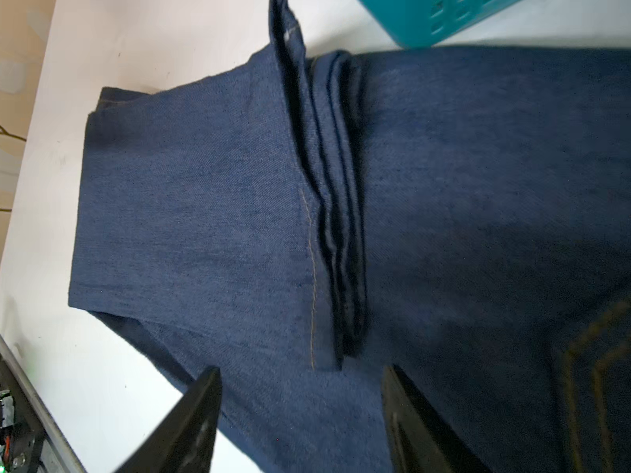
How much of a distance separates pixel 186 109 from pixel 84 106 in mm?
275

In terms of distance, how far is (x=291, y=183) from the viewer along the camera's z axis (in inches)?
5.21

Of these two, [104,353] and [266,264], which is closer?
[266,264]

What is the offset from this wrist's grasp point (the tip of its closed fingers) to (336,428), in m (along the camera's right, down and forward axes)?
(0.017, 0.038, 0.035)

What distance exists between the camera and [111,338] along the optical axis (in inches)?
10.18

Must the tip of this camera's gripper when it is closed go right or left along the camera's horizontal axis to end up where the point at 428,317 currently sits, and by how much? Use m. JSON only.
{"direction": "right", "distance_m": 0.055}

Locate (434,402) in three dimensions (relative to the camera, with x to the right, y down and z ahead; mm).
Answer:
(49, 65, 116)

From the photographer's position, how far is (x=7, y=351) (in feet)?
1.267

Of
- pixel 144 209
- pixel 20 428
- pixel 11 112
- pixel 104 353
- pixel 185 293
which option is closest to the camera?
pixel 185 293

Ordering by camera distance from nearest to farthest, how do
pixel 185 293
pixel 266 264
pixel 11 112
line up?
pixel 266 264, pixel 185 293, pixel 11 112

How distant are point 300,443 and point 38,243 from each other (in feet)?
1.547

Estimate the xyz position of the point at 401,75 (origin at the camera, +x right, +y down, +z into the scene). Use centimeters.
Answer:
(3.8, -6.7, 11.9)

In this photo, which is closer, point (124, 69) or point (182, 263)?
point (182, 263)

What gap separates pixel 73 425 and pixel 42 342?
0.128 meters

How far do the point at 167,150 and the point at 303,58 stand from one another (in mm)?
123

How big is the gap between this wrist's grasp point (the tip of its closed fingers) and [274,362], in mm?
51

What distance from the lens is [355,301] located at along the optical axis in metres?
0.127

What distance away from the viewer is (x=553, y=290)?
100 mm

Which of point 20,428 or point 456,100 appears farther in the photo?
point 20,428

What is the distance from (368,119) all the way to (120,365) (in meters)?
0.296

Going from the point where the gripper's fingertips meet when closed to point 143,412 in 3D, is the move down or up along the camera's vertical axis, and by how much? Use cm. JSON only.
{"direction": "down", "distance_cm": 9.4}

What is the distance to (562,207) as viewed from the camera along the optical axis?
98mm

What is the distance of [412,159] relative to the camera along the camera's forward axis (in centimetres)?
11.5

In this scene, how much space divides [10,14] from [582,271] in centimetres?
86.3

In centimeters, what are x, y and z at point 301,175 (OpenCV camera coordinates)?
(-0.7, -2.7, 12.3)

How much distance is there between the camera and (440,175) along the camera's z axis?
0.112 m

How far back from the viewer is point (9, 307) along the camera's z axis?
404 mm
